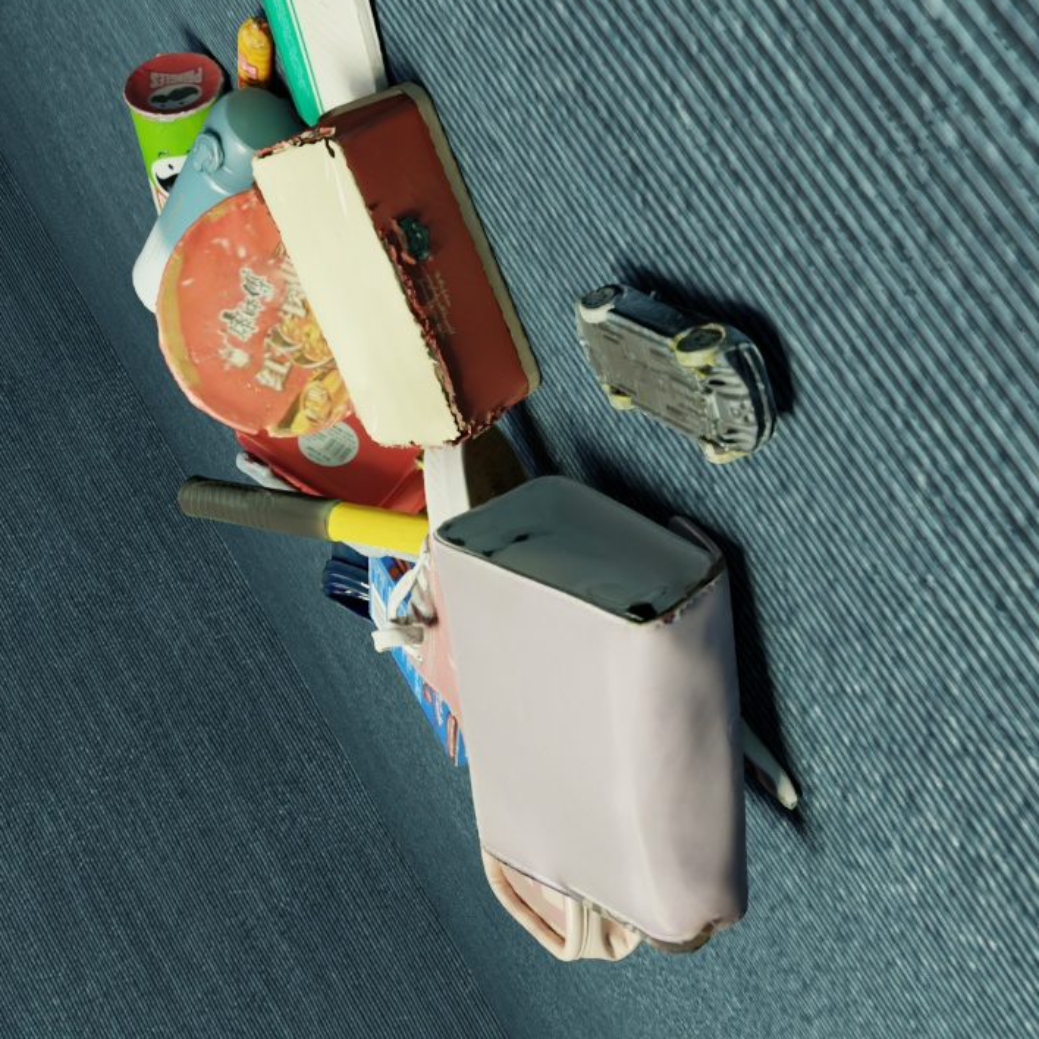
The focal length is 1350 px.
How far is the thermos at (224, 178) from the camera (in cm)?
90.6
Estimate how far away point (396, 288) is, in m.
0.635
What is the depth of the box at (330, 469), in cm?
100.8
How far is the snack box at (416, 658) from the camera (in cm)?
99.6
